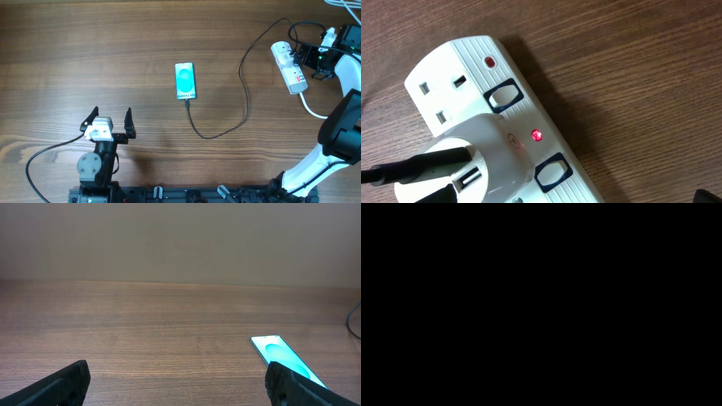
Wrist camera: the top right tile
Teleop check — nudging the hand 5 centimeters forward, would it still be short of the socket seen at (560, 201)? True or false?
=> false
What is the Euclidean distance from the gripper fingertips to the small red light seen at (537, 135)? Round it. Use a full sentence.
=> Distance from the claw tips to the small red light seen at (537, 135) is estimated at 6 centimeters.
